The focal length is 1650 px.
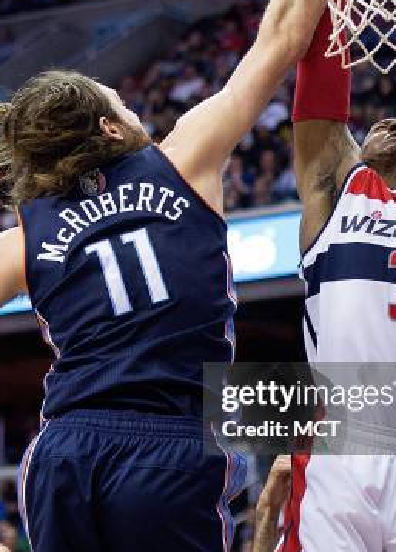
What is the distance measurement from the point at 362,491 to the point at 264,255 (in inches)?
496

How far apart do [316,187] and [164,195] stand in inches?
44.9

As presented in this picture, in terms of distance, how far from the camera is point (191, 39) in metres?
21.6

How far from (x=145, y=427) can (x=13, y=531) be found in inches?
459

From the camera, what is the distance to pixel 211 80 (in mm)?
20346

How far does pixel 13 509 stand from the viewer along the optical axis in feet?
54.6

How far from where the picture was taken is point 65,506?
3.59 m

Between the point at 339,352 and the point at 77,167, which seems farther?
the point at 339,352

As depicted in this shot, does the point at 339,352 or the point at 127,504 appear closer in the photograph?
the point at 127,504

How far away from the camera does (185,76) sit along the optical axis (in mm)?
20746

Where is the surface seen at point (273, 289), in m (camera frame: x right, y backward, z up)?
(0.79, -17.25, -0.14)

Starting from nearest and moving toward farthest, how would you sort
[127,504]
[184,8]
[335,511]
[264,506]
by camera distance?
[127,504], [335,511], [264,506], [184,8]

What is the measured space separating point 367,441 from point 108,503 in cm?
119

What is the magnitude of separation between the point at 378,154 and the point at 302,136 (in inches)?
9.1

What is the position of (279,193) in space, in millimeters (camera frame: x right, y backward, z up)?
(853, -17173, 862)

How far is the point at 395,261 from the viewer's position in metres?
4.58

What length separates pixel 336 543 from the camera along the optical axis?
14.4 ft

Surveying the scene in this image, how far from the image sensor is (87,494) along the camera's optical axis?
11.7ft

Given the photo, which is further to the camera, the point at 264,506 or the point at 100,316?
the point at 264,506

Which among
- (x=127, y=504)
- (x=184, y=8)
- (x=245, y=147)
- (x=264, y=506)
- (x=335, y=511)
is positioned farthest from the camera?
(x=184, y=8)

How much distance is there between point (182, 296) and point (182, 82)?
17101 mm

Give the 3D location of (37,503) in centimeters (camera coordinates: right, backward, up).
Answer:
(-35, -364, -50)

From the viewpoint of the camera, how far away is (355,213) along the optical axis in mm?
4693
